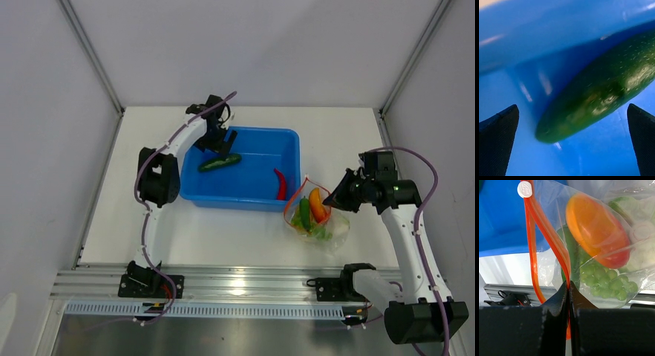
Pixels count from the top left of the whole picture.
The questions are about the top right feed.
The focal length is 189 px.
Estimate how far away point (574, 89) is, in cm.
16.4
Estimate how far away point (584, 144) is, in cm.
22.8
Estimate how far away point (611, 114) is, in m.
0.204
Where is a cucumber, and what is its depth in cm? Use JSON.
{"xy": [611, 84], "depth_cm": 14.7}
